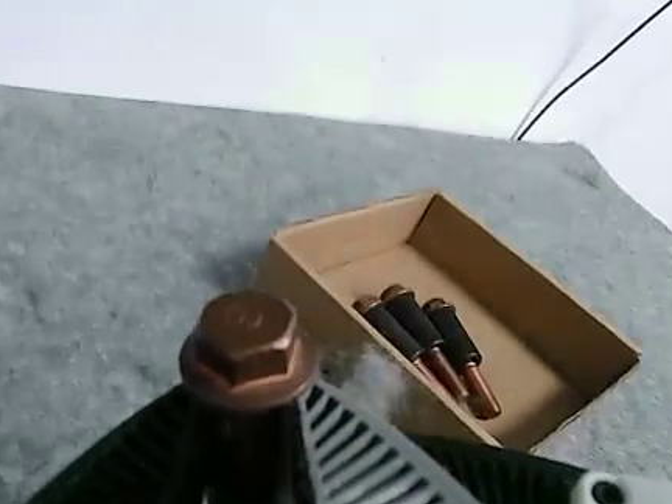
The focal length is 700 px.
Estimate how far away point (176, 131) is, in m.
0.463
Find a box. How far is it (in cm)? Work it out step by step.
Position in the image: (347, 220)
Opposite edges: (308, 220), (566, 421)
Apparent size = sqrt((566 - 308)^2 + (421 - 220)^2) = 327 px
Actual size: about 18.3 cm
Distance = focal length * actual size / apparent size = 700 * 18.3 / 327 = 39.2 cm
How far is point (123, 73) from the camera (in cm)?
47.6
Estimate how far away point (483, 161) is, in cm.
61.2
